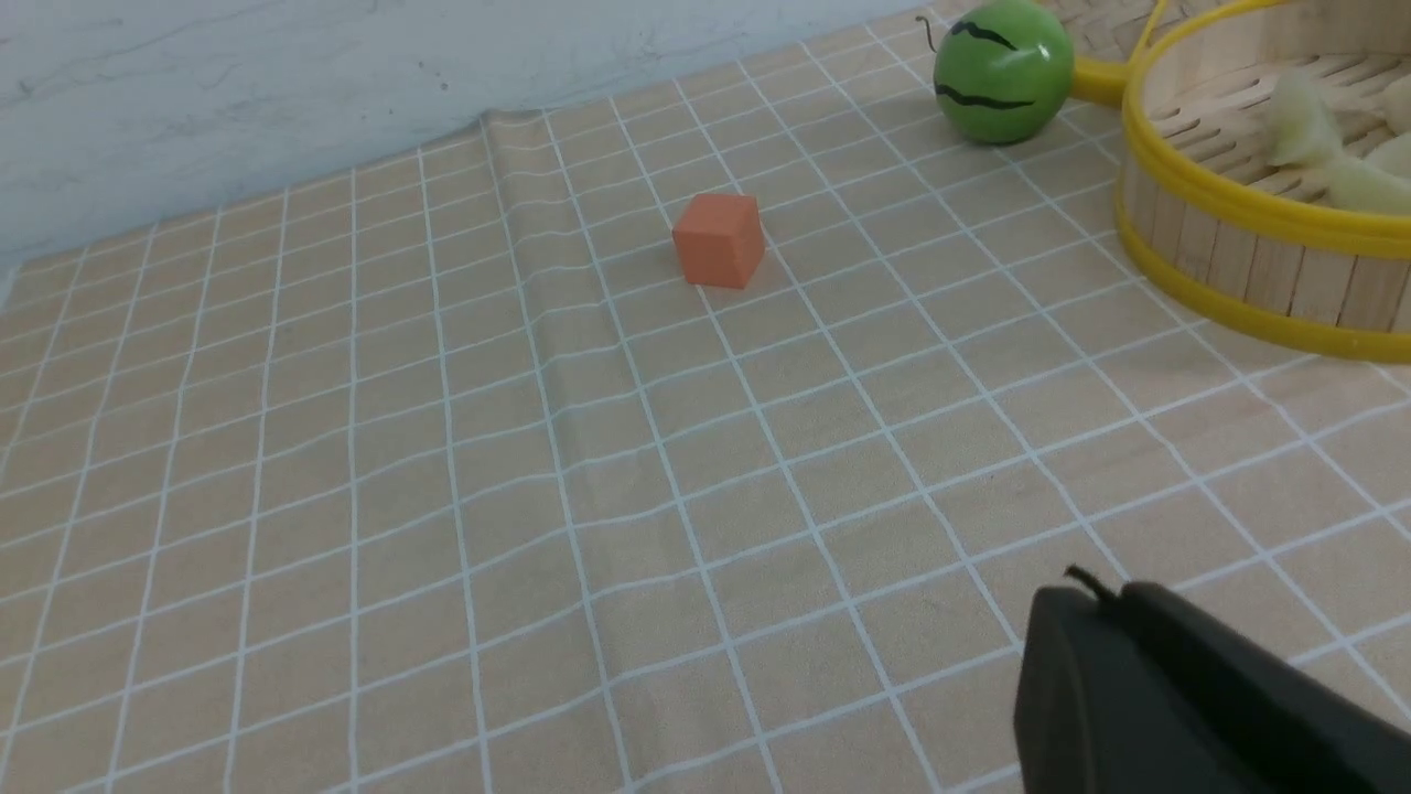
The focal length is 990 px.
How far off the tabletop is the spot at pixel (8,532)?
It's 0 millimetres up.
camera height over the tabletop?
It's 315 millimetres up.
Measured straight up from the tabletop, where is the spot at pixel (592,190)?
Its height is 0 millimetres.
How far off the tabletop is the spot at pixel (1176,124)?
It's 32 millimetres up.
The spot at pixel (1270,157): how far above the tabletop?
It's 30 millimetres up.
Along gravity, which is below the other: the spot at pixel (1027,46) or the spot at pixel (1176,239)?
The spot at pixel (1176,239) is lower.
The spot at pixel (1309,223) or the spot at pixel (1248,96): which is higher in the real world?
The spot at pixel (1309,223) is higher.
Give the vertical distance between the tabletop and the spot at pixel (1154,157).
It's 62 millimetres up.
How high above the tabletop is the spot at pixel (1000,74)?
Its height is 49 millimetres.
